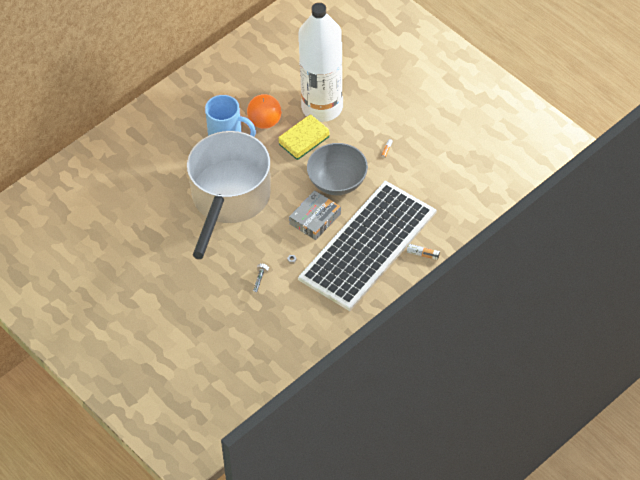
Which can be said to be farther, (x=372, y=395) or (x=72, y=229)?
(x=72, y=229)

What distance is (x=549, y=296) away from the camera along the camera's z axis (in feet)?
12.67

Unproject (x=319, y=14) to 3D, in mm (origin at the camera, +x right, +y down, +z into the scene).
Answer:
(-1, -455, 3973)

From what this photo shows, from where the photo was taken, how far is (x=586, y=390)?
4.39 meters

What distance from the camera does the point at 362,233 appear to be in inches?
157.98

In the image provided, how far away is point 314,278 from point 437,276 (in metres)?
0.56

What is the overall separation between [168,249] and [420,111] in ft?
2.08

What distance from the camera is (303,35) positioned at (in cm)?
402.3

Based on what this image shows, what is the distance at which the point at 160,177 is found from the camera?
13.543 feet

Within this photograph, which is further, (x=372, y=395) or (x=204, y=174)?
(x=204, y=174)

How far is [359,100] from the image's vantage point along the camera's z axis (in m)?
4.24

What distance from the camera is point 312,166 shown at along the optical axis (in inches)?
161.37

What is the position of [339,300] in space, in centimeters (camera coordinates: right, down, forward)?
(3.9, 12.1, 392.0)

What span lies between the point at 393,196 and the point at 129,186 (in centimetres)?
55.3

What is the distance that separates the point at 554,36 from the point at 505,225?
6.046ft

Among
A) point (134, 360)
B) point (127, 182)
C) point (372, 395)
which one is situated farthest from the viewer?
point (127, 182)

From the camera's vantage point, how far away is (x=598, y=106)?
5092 millimetres
